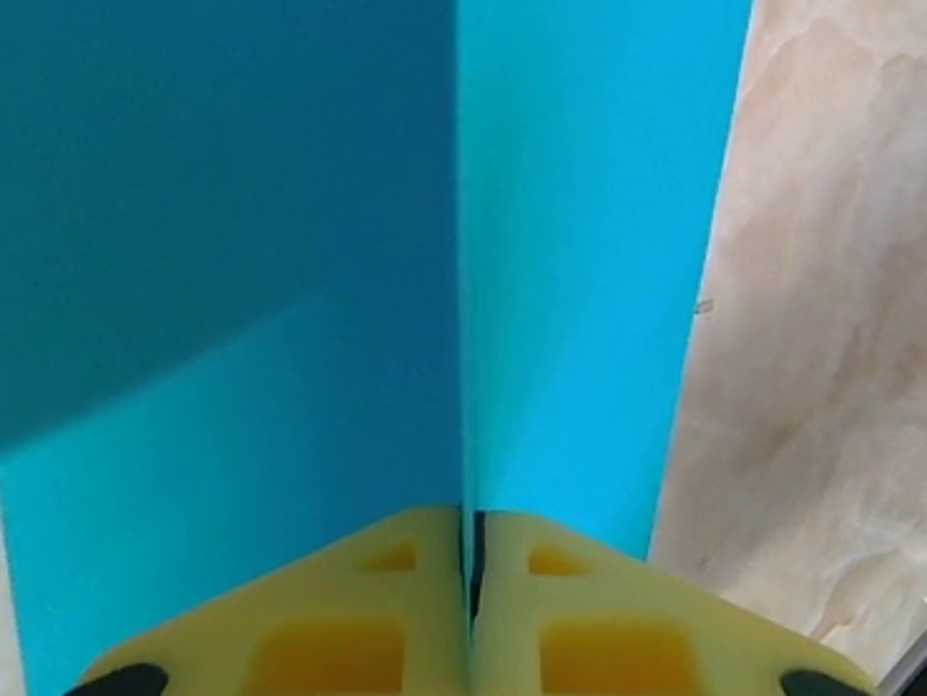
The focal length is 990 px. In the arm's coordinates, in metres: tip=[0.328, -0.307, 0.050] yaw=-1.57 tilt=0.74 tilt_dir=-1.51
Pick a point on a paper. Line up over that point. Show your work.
Paper: at (232, 43)
Going straight down, the gripper lands at: (301, 423)
Offset right in the image ≈ -0.004 m
Offset up in the image ≈ 0.045 m
Image right, in the arm's axes = (cos(yaw), sin(yaw)) = (cos(-1.57), sin(-1.57)) = (0.001, -1.000)
Image up, in the arm's axes = (-sin(yaw), cos(yaw)) = (1.000, 0.001)
Move = offset right × image right + offset up × image up = -0.004 × (0.001, -1.000) + 0.045 × (1.000, 0.001) = (0.045, 0.004) m
New position = tip + move = (0.328, -0.307) + (0.045, 0.004) = (0.373, -0.303) m
Length of the move = √(0.045² + 0.004²) = 0.045 m
Lined up before moving (within 0.02 m)? 0.045 ≥ 0.02, so no
